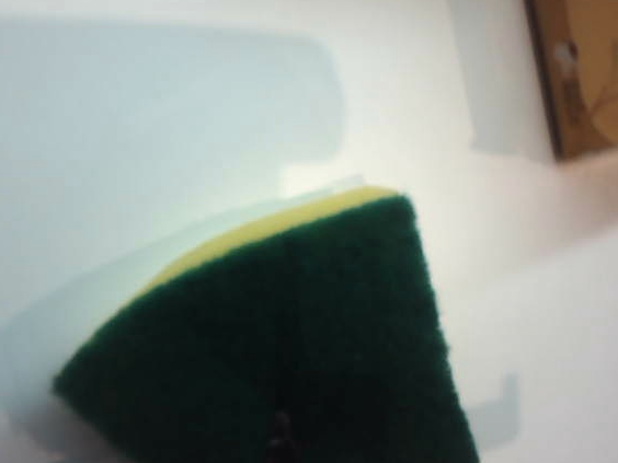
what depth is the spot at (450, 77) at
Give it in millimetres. Around 131 mm.
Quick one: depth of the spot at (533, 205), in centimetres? It's 14.5 cm away.
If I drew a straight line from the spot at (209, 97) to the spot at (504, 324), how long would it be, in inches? Roughly 4.0 in.
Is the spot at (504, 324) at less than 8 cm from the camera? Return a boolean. False
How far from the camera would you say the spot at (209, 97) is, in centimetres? It's about 10.4 cm away.
